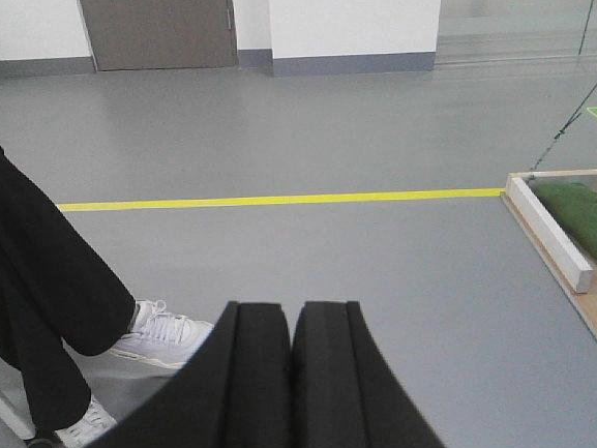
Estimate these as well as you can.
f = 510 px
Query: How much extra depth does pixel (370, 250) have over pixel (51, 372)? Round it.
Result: 0.7 meters
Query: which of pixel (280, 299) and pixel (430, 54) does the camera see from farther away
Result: pixel (430, 54)
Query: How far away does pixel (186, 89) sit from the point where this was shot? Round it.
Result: 2.9 meters
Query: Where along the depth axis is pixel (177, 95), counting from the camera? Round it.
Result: 2.8 meters
